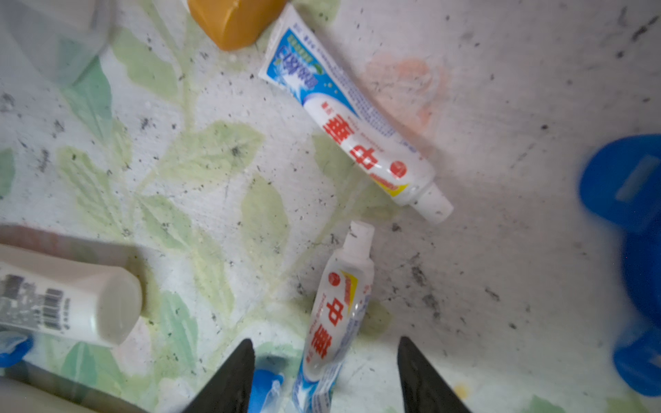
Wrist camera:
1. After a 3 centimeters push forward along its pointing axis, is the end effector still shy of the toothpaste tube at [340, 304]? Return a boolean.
false
